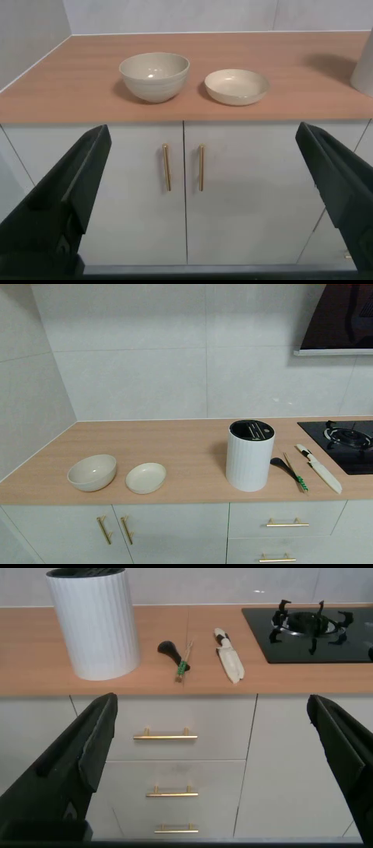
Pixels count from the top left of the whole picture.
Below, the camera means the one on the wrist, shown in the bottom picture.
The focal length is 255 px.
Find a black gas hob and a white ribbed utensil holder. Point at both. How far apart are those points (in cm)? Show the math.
Black gas hob: pixel (344, 631), depth ≈ 70.3 cm
White ribbed utensil holder: pixel (94, 621), depth ≈ 44.0 cm
Gap in the image plane ≈ 59.2 cm
Depth gap = 70.3 - 44.0 = 26.3 cm
Straight-line distance = √(gap in the image plane² + depth gap²) = √(59.2² + 26.3²) = 64.8 cm
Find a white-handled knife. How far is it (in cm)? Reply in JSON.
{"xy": [229, 656], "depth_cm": 56.7}
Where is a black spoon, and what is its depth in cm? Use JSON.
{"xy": [171, 650], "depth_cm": 57.6}
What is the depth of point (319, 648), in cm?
62.5
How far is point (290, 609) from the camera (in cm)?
84.0
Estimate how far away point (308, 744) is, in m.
0.604
